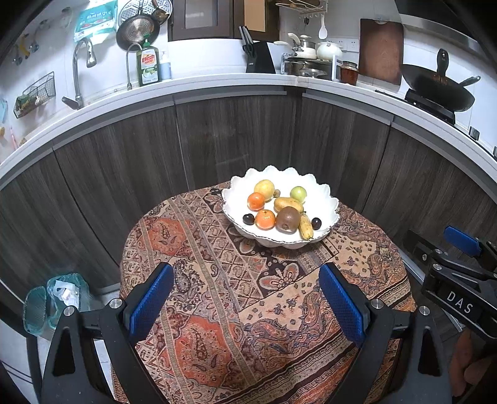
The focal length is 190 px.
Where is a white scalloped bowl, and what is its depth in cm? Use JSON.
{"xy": [320, 205], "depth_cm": 47.8}
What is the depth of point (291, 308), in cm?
30.4
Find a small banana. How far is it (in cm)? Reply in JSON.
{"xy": [306, 230], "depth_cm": 39.9}
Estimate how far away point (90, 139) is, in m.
0.370
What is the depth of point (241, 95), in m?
0.530
